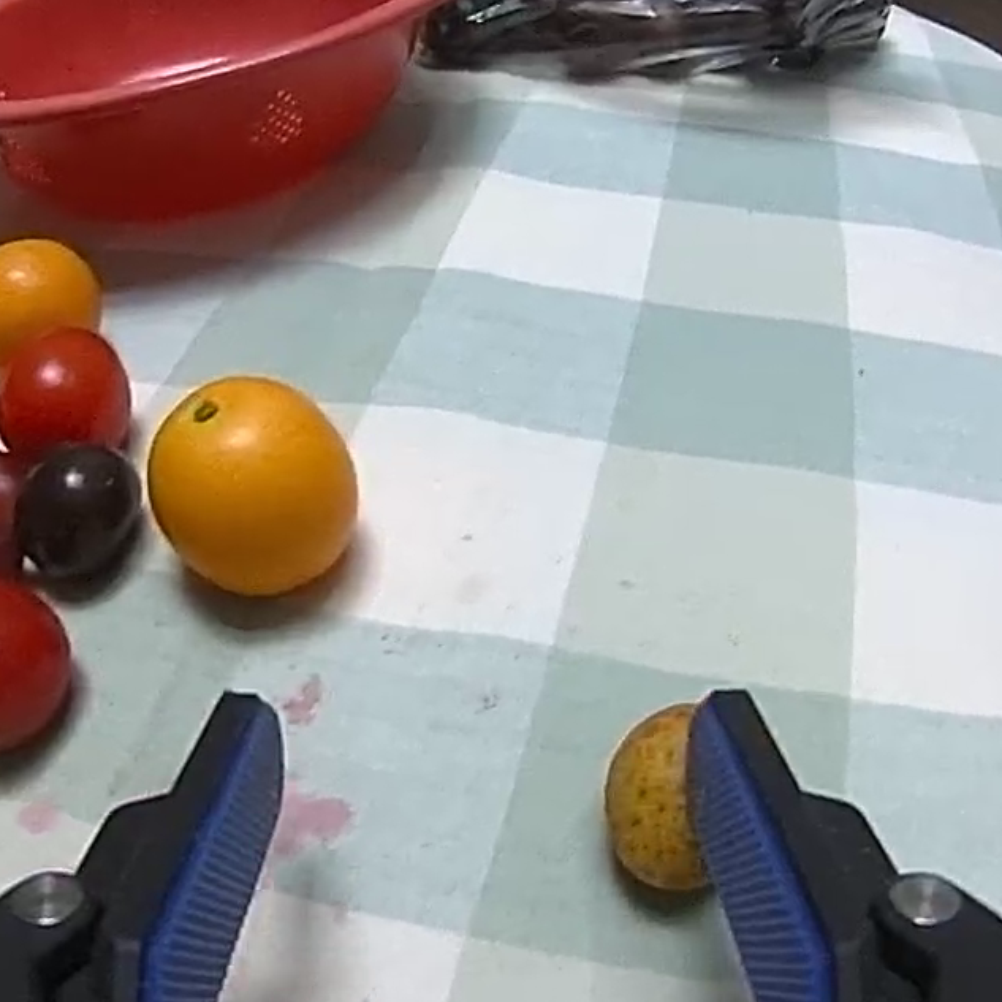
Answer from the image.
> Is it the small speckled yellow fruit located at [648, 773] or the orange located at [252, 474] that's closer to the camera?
the small speckled yellow fruit
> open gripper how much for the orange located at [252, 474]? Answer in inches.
1.4 inches
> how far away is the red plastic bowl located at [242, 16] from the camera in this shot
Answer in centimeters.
36.1 centimeters
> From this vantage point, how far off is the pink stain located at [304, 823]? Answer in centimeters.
14.7 centimeters
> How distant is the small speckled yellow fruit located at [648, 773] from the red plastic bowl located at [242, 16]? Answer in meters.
0.347 meters
